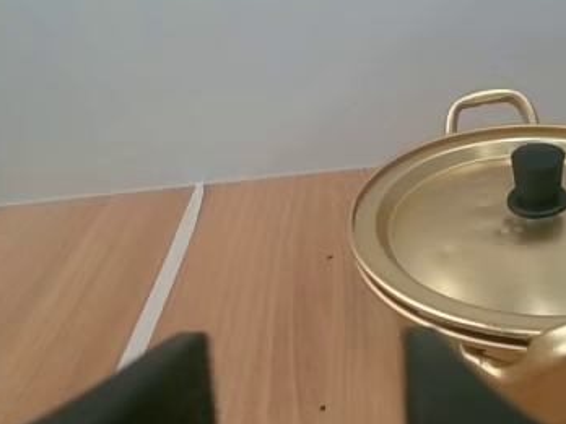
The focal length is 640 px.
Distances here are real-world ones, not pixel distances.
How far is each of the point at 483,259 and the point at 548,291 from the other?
0.103ft

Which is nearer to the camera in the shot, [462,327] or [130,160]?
[462,327]

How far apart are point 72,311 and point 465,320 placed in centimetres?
26.8

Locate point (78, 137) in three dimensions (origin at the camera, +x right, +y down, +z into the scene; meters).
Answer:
(-0.153, -0.057, 0.512)

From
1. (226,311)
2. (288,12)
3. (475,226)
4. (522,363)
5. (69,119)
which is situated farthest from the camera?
(69,119)

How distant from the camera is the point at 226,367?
33.5 cm

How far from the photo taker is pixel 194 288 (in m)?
0.402

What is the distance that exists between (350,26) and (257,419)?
275 mm

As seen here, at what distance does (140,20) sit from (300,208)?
0.561ft

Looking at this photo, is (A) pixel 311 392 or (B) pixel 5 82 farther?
(B) pixel 5 82

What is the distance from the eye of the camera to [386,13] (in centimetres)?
43.4

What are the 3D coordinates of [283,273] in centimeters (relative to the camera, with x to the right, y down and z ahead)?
(0.2, 3.8, 39.8)

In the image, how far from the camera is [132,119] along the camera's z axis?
1.639 feet

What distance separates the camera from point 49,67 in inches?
19.07

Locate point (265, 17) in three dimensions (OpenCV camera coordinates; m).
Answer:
(-0.011, -0.135, 0.446)

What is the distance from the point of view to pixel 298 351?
1.094 feet

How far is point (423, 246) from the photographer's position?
269 mm

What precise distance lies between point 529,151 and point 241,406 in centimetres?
18.0

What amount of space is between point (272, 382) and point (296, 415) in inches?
1.04

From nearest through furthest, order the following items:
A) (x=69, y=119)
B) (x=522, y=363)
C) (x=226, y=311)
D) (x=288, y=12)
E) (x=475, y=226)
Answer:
(x=522, y=363), (x=475, y=226), (x=226, y=311), (x=288, y=12), (x=69, y=119)

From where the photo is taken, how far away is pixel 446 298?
233 millimetres

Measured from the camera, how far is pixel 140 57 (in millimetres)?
473

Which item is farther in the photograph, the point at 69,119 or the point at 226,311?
the point at 69,119
